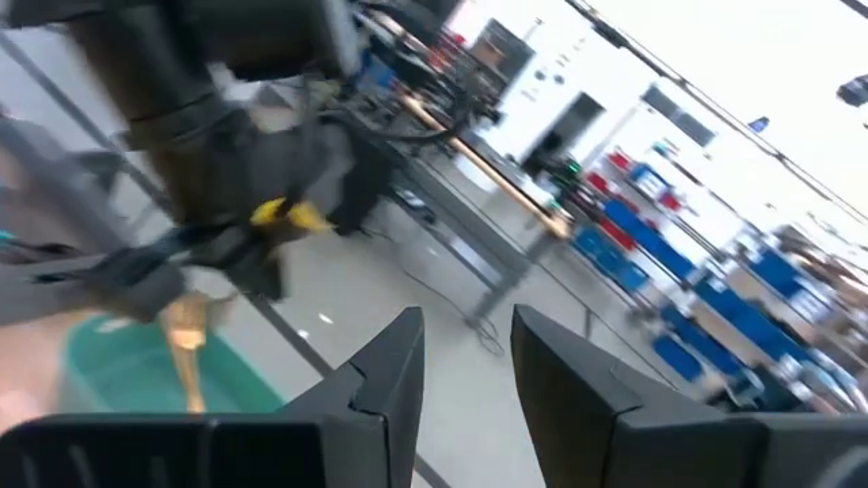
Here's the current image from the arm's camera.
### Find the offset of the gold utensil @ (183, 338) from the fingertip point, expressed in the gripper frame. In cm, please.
For the jaws to reach the gold utensil @ (183, 338), they need to travel 23.9 centimeters to the left, 16.5 centimeters down and 25.2 centimeters forward.

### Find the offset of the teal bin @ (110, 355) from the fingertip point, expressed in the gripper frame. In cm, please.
For the jaws to reach the teal bin @ (110, 355), they need to travel 29.5 centimeters to the left, 17.1 centimeters down and 23.1 centimeters forward.

